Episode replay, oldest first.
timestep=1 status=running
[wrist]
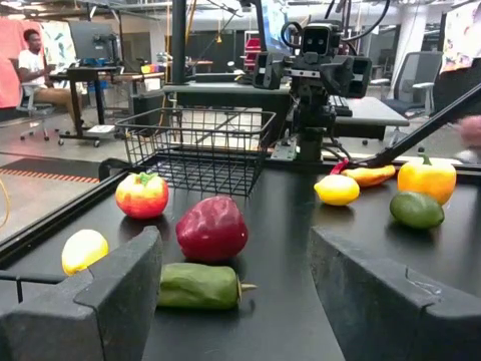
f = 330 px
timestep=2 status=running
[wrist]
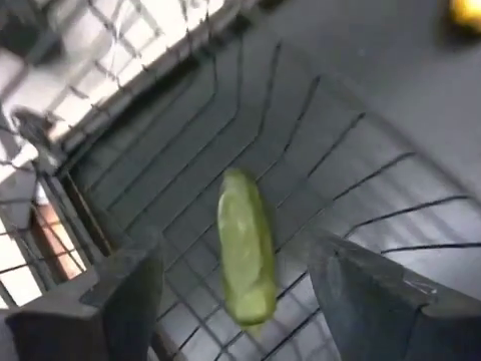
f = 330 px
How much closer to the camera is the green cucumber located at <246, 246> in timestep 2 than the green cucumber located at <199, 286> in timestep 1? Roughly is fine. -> 0.07 m.
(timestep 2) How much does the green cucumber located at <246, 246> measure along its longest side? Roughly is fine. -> 0.14 m.
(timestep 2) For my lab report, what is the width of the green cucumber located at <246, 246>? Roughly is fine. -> 0.04 m.
